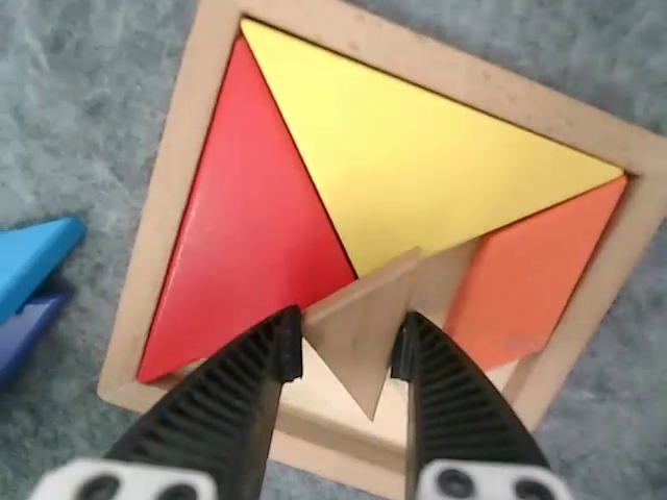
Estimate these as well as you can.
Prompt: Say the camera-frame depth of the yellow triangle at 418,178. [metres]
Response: 0.119

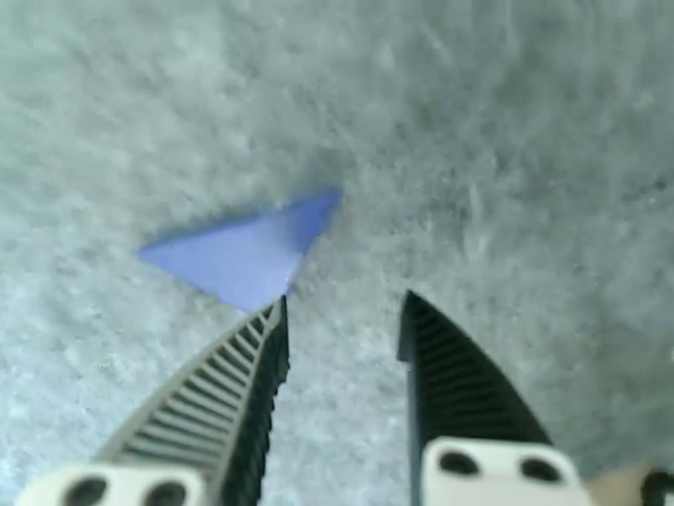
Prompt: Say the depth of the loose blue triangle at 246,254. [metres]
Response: 0.133

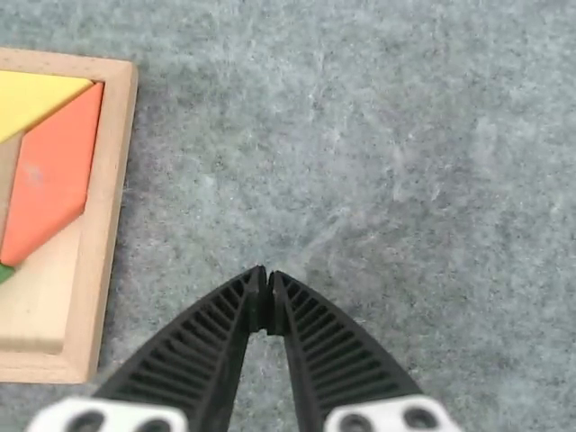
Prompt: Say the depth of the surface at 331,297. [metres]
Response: 0.167

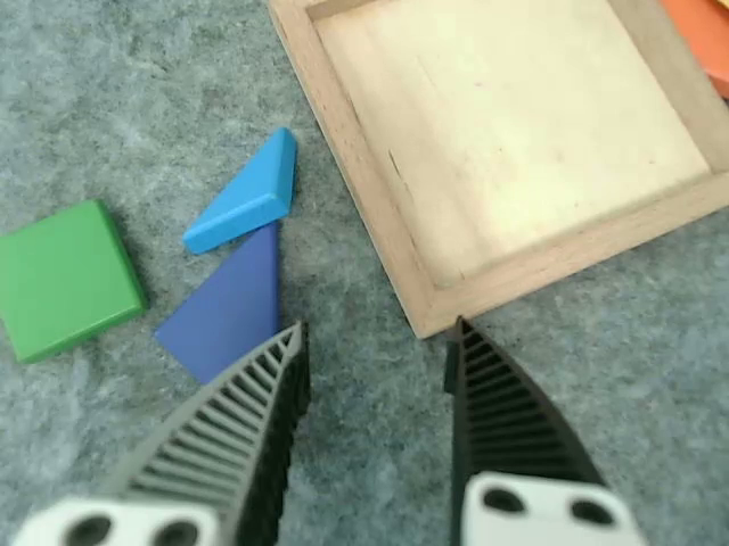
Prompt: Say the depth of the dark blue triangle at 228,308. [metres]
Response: 0.146

